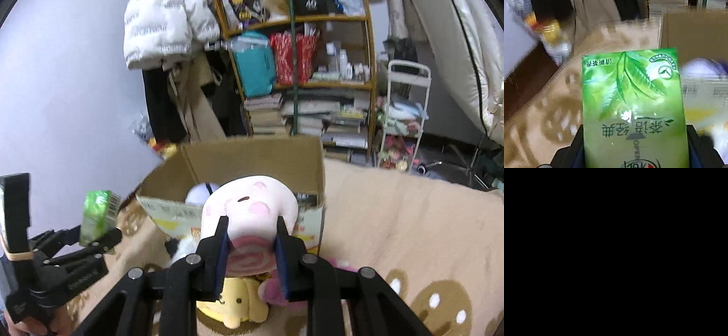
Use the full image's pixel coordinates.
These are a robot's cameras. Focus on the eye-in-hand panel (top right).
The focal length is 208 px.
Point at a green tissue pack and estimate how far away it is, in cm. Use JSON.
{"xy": [635, 120], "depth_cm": 9.8}
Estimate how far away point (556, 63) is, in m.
1.178
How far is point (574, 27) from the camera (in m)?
1.036
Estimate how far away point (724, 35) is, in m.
0.308
